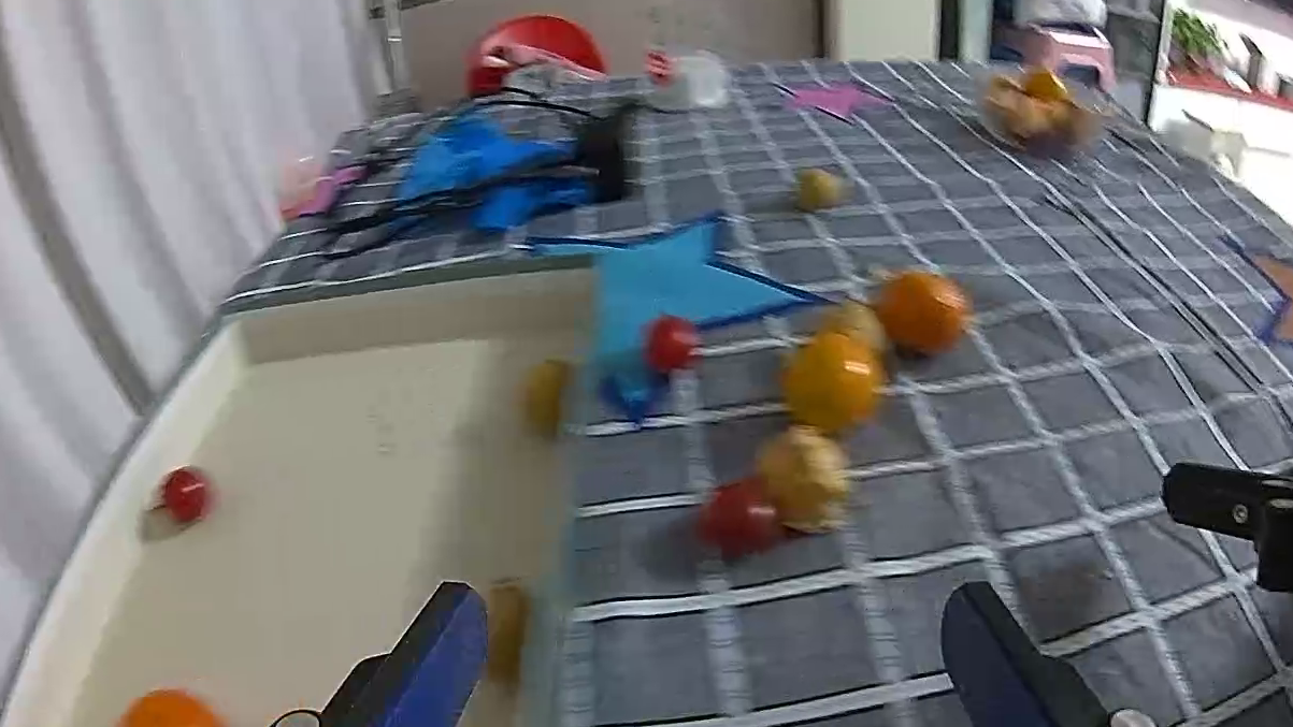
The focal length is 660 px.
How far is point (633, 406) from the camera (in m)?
0.25
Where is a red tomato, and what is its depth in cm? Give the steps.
Position in the image: (743, 524)
Endpoints: (700, 531), (774, 507)
Size in pixels = √((774 - 700)² + (531 - 507)²) = 78 px
Actual size ≈ 2.3 cm
Depth = focal length · actual size / size in pixels = 660 · 2.3 / 78 = 19.5 cm
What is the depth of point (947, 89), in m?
0.56
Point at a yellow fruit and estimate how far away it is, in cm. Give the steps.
Position in the image: (803, 470)
Endpoints: (784, 432), (832, 527)
Size in pixels = √((832 - 784)² + (527 - 432)²) = 106 px
Actual size ≈ 3.2 cm
Depth = focal length · actual size / size in pixels = 660 · 3.2 / 106 = 19.9 cm
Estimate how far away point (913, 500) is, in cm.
20.7
